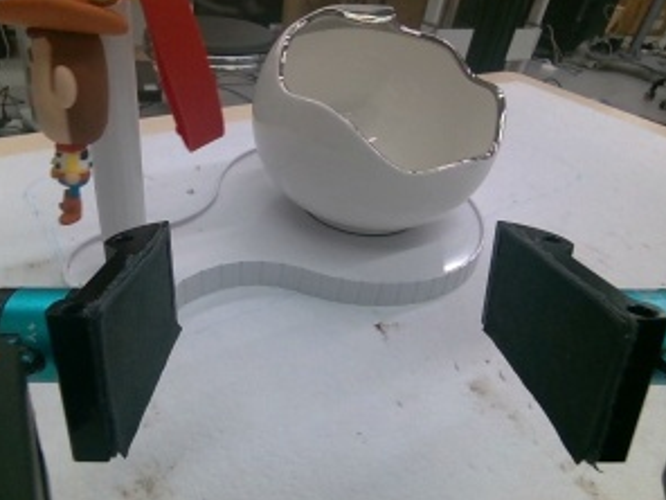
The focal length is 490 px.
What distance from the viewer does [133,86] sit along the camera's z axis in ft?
0.595

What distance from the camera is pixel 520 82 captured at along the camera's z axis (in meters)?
0.668

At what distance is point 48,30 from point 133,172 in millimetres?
66

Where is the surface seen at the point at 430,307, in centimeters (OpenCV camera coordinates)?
(5.1, 3.0, 26.2)

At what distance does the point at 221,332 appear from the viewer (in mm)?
222

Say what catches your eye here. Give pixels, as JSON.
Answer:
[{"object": "eggshell-shaped white bowl", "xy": [374, 127]}]

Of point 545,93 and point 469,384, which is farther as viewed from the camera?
point 545,93

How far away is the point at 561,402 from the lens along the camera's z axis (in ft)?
0.284

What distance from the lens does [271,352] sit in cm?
21.7

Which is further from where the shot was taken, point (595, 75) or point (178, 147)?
point (595, 75)

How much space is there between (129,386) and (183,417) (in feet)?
0.379

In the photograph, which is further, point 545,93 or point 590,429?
point 545,93

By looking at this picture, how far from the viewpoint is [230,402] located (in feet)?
0.632

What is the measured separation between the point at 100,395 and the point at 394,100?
0.290 m

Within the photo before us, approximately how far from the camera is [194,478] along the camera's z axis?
0.165 m

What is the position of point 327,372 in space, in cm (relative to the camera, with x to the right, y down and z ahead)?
(-0.3, 5.4, 21.4)

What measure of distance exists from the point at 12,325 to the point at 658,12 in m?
4.759

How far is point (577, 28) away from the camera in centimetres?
376.9
